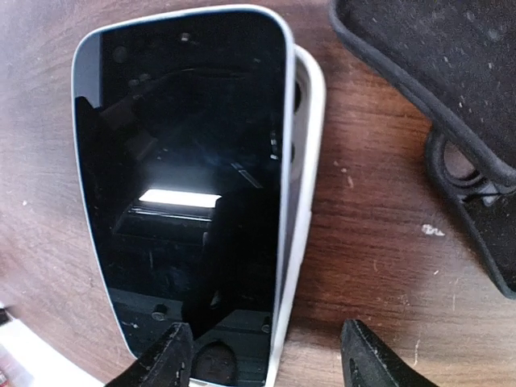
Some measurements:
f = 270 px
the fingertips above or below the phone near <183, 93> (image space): below
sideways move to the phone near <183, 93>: 23 mm left
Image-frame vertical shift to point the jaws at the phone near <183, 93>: up
